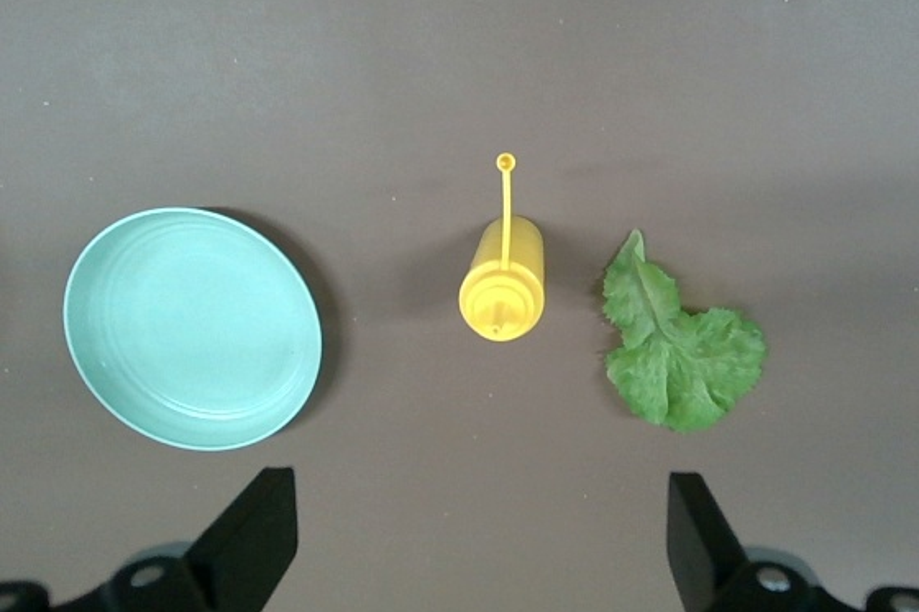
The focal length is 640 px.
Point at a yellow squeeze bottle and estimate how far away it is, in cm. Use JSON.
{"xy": [501, 292], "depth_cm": 34.0}
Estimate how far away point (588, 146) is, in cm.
47.0
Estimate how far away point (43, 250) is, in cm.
49.6
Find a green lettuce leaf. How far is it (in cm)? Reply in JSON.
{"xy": [680, 371], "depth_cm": 50.0}
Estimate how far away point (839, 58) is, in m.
0.451
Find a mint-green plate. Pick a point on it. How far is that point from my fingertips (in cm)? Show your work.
Where the fingertips would meet: at (487, 486), depth ≈ 16.4 cm
Mint-green plate: at (194, 327), depth ≈ 50.3 cm
Ahead = object depth - fingertip depth = 50.3 - 16.4 = 33.9 cm
Right of the fingertips ≈ -25.6 cm
Down from the fingertips ≈ -0.2 cm
Total distance = sqrt(ahead^2 + right^2 + down^2) = sqrt(33.9^2 + (-25.6)^2 + (-0.2)^2) = 42.5 cm
